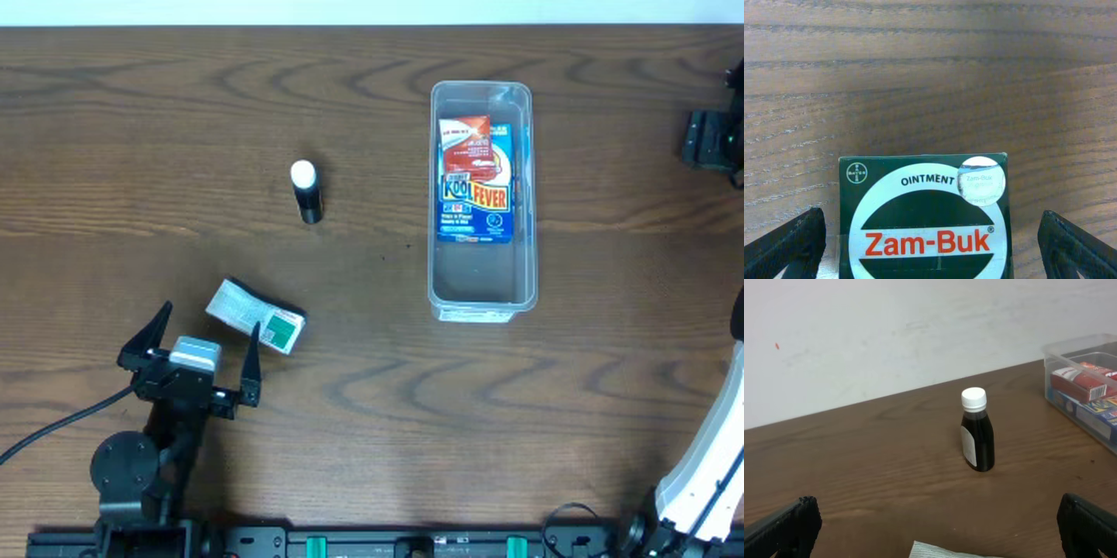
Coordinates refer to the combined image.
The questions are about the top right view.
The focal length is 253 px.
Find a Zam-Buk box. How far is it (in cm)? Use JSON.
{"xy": [926, 232], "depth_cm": 8.6}
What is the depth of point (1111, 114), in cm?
12.3
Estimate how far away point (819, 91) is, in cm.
11.8
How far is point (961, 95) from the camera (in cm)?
12.1
